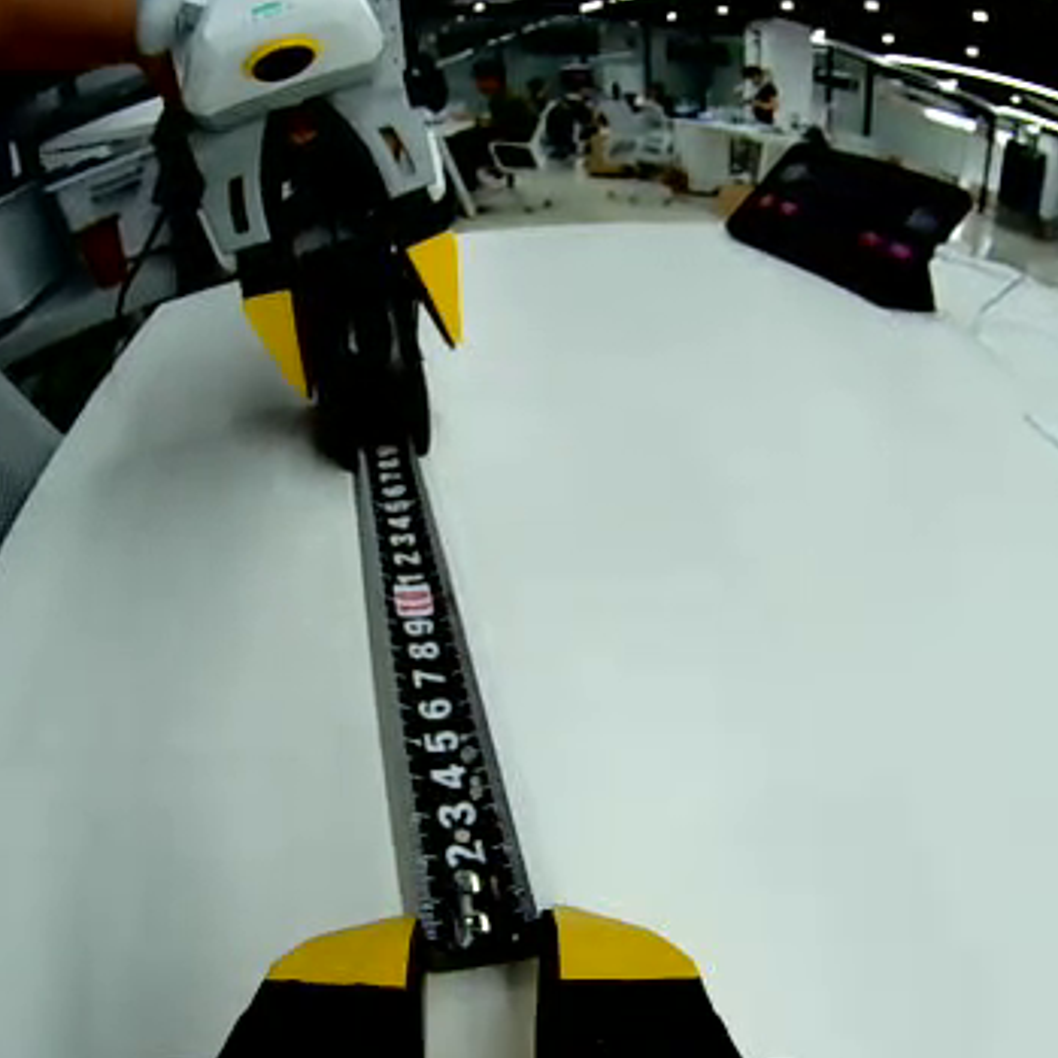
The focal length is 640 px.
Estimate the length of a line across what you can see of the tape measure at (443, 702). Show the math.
Actual size ≈ 2.5 cm
Edge pixels: (384, 718), (478, 693)
Size in the image = sqrt((478 - 384)^2 + (718 - 693)^2) = 97 px
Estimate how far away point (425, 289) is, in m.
0.242
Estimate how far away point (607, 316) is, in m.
0.356
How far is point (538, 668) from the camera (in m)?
0.179
